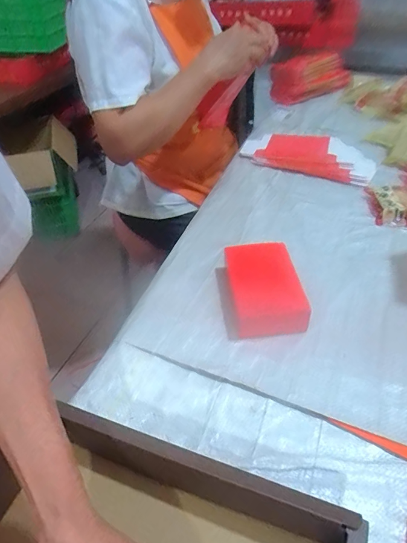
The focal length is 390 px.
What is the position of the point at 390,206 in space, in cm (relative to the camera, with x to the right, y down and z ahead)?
(37.3, -12.9, 78.1)

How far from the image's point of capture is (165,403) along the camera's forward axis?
19.20 inches

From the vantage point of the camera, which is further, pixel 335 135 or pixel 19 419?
pixel 335 135

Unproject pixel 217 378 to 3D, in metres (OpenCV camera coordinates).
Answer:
(0.018, 0.139, 0.509)

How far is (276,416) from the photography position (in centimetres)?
47.2

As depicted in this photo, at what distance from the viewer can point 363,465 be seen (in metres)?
0.43

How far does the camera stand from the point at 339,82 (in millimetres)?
1364

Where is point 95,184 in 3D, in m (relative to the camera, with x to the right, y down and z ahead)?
(-0.628, -0.506, 2.270)

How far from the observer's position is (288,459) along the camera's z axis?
432 mm

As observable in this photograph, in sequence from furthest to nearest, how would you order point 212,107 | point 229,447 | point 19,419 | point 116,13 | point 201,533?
point 212,107, point 116,13, point 229,447, point 201,533, point 19,419

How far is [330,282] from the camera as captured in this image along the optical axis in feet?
2.09

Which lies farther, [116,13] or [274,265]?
[116,13]

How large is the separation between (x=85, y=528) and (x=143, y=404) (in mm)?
205

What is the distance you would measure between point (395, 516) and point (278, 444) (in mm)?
127

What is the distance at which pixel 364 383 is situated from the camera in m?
0.50

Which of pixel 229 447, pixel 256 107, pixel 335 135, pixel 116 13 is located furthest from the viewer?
pixel 256 107

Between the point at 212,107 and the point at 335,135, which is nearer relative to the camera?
the point at 212,107

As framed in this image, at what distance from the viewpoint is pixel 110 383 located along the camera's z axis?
51.0 cm

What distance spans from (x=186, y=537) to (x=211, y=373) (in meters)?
0.19

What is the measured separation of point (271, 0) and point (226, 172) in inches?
54.35

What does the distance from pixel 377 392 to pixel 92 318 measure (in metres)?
1.28

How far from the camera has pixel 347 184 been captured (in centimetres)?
88.7
